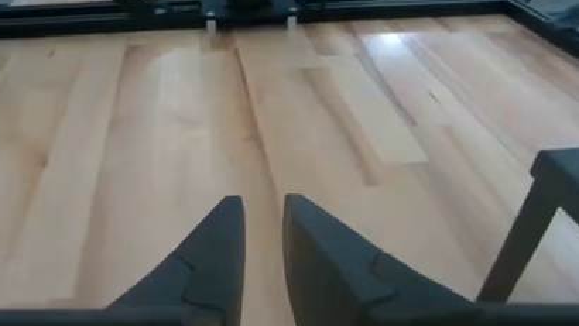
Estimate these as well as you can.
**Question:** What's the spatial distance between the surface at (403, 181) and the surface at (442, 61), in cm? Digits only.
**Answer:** 23.7

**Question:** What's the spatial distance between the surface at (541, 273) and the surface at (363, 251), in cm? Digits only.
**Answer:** 28.3

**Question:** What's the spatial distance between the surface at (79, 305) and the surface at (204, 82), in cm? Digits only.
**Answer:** 27.9

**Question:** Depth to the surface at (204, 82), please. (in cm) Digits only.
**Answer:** 48.0

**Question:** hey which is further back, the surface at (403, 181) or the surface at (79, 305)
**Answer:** surface at (403, 181)

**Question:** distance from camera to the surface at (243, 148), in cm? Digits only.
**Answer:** 39.5

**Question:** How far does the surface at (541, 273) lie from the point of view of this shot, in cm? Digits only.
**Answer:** 31.6

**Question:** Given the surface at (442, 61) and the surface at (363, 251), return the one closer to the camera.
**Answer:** surface at (363, 251)

